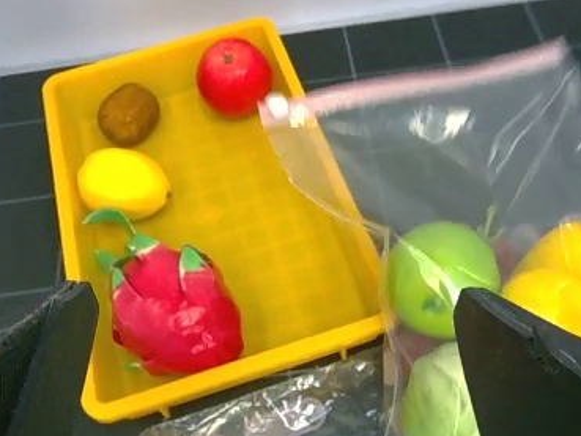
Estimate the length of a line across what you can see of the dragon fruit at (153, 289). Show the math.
Real size ≈ 8.2 cm
Opposite edges: (112, 299), (219, 273)
Apparent size = √((219 − 112)² + (299 − 273)²) = 110 px
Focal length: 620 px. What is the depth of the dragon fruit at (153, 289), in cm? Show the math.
Depth = focal length × real size ÷ apparent size = 620 × 8.2 ÷ 110 = 46.2 cm
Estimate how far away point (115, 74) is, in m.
0.646
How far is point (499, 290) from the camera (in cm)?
40.1
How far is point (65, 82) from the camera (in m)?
0.631
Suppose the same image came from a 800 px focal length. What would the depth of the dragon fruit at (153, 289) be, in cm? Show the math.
Depth = focal length × real size ÷ apparent size = 800 × 8.2 ÷ 110 = 59.6 cm
